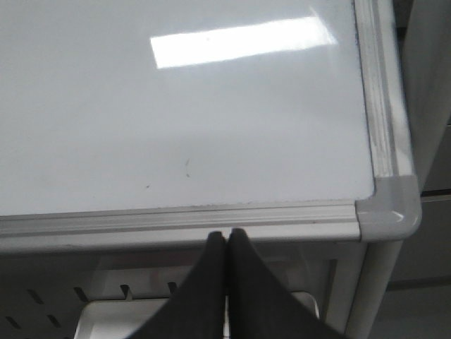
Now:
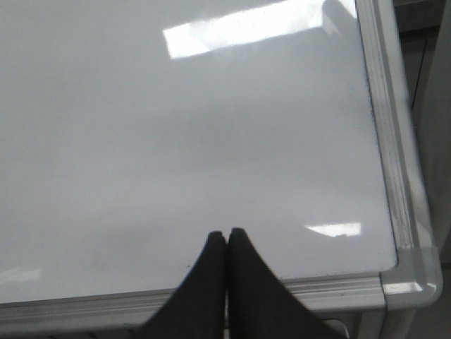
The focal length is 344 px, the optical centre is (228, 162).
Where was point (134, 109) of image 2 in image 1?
[100, 18]
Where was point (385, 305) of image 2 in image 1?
[360, 235]
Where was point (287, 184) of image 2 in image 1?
[261, 106]
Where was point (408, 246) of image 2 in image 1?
[386, 175]
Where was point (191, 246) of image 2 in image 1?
[151, 166]
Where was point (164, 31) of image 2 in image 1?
out of view
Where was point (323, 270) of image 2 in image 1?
[295, 196]
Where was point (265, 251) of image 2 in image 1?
[233, 175]
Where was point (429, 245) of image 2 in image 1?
[409, 173]
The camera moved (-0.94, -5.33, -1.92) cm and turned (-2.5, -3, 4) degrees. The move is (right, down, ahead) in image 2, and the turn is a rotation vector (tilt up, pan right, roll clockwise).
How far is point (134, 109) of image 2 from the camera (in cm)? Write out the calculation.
Same point in image 1: (100, 18)
Lens distortion: small
Without the rotation = (100, 18) rotated by (2.5, 3, -4) degrees = (108, 12)
Parallax in y = 12 - 109 = -97 px
Pixels from centre = 12 - 162 = -150 px
Depth = (focal length · move down - pixels from centre · move ahead) / parallax = (344 · (-5.33) - (-150) · (-1.92)) / (-97) = (-1833.52 - 288) / (-97) = -2121.52 / (-97) = 21.9 cm
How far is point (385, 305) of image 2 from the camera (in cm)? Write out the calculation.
Same point in image 1: (360, 235)
Lens distortion: small
Without the rotation = (360, 235) rotated by (2.5, 3, -4) degrees = (384, 211)
Parallax in y = 211 - 305 = -94 px
Pixels from centre = 211 - 162 = 49 px
Depth = (focal length · move down - pixels from centre · move ahead) / parallax = (344 · (-5.33) - 49 · (-1.92)) / (-94) = (-1833.52 - (-94.08)) / (-94) = -1739.44 / (-94) = 18.5 cm
